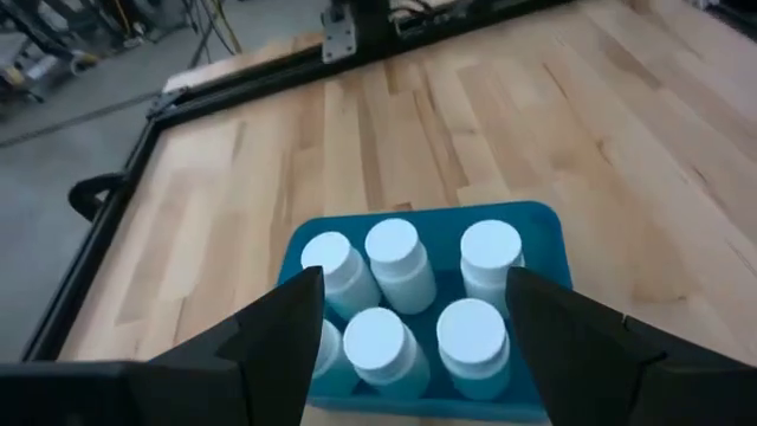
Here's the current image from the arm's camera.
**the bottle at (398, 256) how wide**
3.8 cm

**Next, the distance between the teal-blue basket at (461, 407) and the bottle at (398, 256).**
9.7 cm

